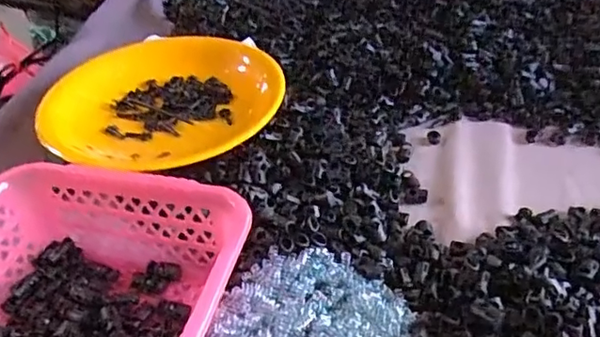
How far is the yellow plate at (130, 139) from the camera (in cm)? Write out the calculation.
Opposite edges: (36, 111), (283, 98)
Real size ≈ 26.4 cm
Apparent size = √((283 - 36)² + (111 - 98)²) = 247 px
Focal length ≈ 560 px
Distance from the camera = focal length × real size / apparent size = 560 × 26.4 / 247 = 59.9 cm
